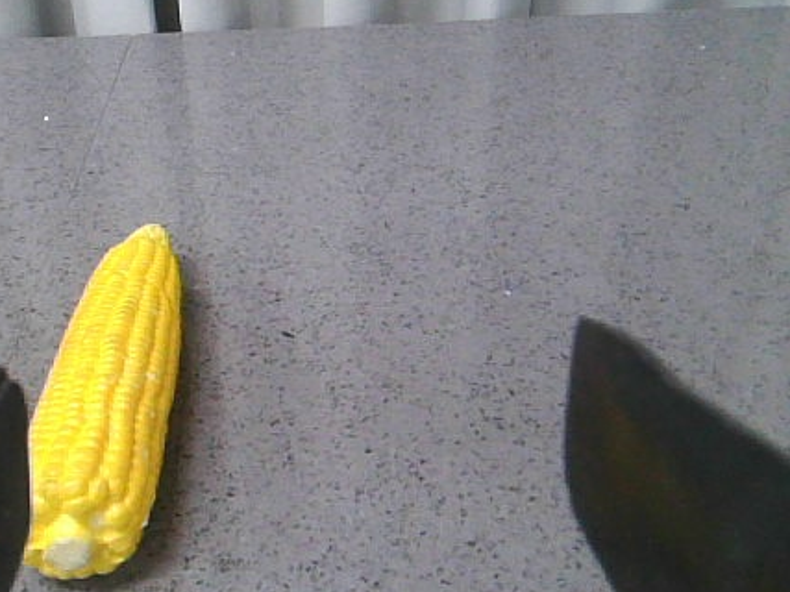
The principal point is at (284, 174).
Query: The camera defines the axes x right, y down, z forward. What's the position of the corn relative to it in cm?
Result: -6.2, 8.2, 30.4
